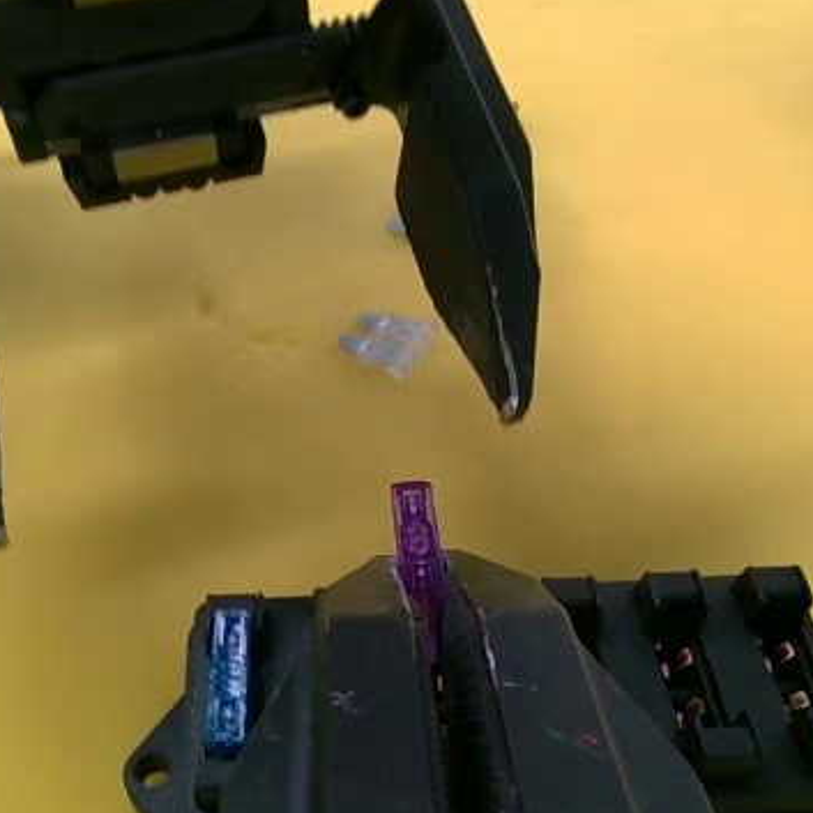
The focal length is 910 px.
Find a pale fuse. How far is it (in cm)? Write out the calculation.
Pixel: (390, 344)
Edges: (356, 327), (422, 354)
Apparent size = √((422 - 356)² + (354 - 327)²) = 71 px
True size ≈ 1.6 cm
Depth = focal length · true size / apparent size = 910 · 1.6 / 71 = 20.5 cm
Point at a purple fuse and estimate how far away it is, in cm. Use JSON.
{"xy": [413, 533], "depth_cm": 10.6}
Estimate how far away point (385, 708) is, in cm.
6.6
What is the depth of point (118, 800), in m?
0.128
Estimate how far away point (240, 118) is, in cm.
16.1
